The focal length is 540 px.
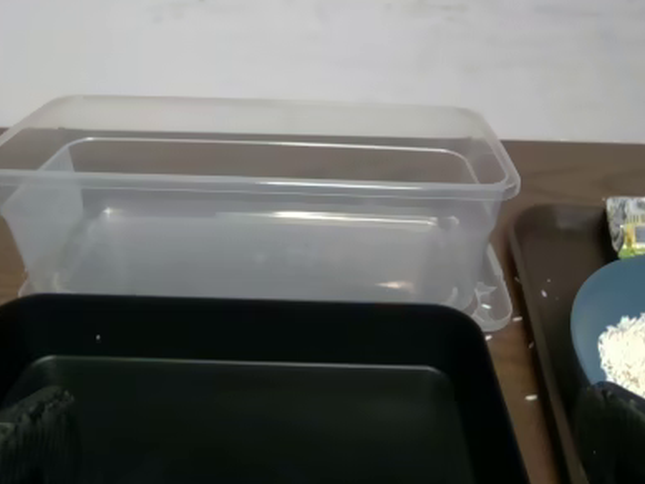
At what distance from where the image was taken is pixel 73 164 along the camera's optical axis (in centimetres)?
40.7

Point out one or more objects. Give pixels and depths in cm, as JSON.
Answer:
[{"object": "plain off-white wall", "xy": [339, 24], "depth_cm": 55.0}]

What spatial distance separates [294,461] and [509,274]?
214 mm

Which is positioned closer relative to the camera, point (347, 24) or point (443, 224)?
point (443, 224)

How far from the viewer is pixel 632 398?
0.276 feet

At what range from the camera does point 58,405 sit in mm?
90

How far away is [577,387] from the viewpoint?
0.306 metres

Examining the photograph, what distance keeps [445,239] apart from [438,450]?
0.402ft

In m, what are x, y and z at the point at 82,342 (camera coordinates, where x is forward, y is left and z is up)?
(0.319, 0.141, -0.059)

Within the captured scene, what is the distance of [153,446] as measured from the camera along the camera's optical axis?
10.77 inches

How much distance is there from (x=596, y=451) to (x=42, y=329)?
30.4 cm

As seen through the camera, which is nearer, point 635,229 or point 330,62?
point 635,229

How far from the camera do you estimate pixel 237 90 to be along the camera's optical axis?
0.591m

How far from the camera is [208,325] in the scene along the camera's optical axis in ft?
1.023

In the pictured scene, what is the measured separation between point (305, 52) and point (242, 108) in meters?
0.190

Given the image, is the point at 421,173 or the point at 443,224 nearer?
the point at 443,224

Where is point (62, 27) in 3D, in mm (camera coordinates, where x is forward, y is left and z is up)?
(562, 276, 228)

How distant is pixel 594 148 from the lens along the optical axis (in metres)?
0.589
